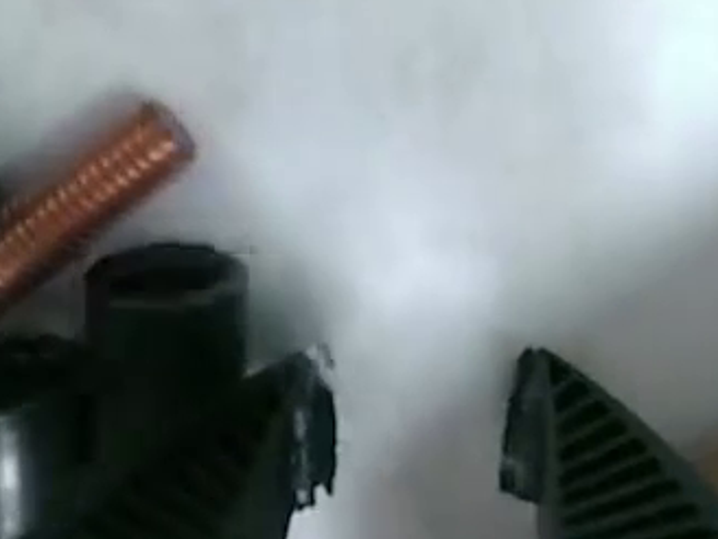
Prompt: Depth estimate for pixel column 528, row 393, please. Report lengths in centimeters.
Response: ~11.6 cm

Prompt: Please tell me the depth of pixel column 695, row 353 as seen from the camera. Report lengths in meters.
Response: ~0.118 m

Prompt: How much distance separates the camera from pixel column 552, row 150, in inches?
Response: ~4.3 in

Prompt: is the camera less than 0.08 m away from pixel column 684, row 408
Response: no

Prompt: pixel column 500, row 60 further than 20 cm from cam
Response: no

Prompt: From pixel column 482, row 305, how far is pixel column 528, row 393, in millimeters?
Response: ~11 mm

